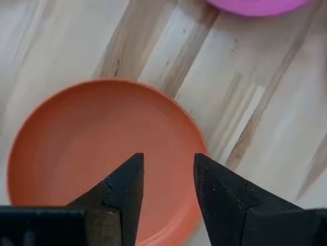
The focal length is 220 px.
Q: left or right of the jaws: the orange-red plate at pixel (103,150)
A: left
